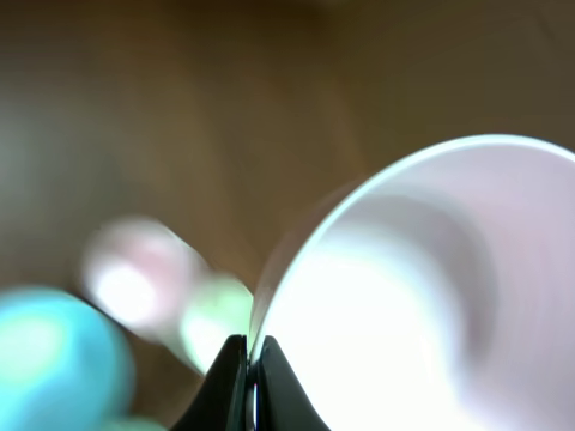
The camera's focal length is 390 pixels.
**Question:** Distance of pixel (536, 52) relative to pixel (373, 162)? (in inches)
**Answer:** 9.5 inches.

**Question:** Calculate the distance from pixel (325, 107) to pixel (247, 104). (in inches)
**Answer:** 5.8 inches.

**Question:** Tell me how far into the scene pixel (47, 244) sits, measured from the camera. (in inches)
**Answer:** 11.9 inches.

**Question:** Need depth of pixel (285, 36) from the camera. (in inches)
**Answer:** 21.0 inches.

